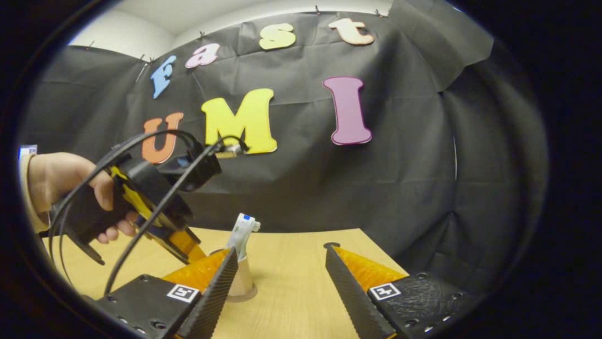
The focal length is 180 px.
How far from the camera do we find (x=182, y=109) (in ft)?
2.49

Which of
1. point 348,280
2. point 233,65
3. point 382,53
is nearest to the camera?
point 348,280

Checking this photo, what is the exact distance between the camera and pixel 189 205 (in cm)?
70.4

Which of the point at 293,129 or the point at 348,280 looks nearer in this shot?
the point at 348,280

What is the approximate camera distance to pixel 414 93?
578 mm

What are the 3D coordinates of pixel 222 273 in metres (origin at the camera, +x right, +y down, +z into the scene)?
(-0.051, 0.081, 0.093)

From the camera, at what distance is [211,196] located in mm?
709

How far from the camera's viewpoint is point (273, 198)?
705 mm

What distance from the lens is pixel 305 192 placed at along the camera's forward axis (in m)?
0.69

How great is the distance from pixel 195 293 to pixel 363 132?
2.231 ft

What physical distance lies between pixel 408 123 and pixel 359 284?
2.352 ft

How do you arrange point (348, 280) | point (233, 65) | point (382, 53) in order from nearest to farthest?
point (348, 280) < point (382, 53) < point (233, 65)

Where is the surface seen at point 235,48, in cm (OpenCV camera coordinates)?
(-34.7, -78.4, 73.4)

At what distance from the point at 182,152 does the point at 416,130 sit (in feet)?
3.54

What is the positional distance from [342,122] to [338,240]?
0.49m

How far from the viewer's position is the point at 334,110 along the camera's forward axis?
2.096ft

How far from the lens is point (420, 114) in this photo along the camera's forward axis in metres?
0.58

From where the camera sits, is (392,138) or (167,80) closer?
(392,138)

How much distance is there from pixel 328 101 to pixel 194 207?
31.11 inches

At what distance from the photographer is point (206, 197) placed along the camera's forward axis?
708 millimetres

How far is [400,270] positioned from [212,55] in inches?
53.84

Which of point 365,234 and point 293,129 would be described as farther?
point 293,129

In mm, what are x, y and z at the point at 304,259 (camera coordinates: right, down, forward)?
(16, 298, 461)
